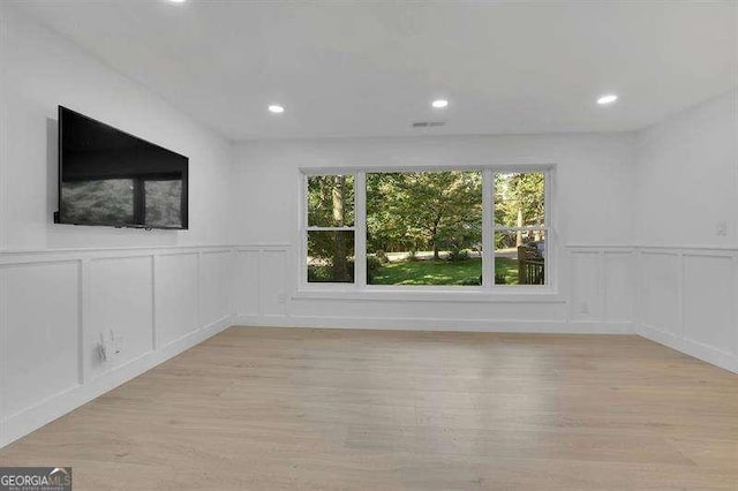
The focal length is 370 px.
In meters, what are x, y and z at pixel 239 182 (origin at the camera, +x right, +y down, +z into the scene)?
(-1.65, -0.80, 4.71)

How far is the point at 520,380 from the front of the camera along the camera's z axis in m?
2.89

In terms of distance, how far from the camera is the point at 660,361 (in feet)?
11.0

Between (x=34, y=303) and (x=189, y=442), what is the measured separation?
1204 mm

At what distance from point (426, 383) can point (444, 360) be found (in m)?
0.59

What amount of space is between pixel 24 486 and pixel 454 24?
3.22 metres

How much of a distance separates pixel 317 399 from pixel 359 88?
2408 millimetres

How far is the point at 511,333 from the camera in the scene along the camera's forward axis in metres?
4.34

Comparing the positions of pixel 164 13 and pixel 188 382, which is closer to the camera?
pixel 164 13

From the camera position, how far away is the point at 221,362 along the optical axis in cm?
331

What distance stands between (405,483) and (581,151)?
13.7ft

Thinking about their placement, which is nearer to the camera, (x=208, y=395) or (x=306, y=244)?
(x=208, y=395)

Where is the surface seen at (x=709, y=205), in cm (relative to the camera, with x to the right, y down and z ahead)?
(308, -36, 334)

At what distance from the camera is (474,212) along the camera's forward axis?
15.3 ft

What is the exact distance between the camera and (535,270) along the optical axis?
461 cm

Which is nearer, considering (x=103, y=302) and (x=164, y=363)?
(x=103, y=302)

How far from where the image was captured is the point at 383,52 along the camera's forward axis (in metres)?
2.44

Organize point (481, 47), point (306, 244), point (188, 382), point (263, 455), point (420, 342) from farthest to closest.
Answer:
point (306, 244) → point (420, 342) → point (188, 382) → point (481, 47) → point (263, 455)

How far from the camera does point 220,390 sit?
8.89 feet

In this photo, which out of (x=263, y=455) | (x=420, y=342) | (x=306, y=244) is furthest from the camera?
(x=306, y=244)

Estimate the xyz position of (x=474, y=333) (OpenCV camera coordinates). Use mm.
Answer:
(1238, 1035, 4340)

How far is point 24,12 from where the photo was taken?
6.79 ft

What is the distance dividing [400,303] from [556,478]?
2887 millimetres
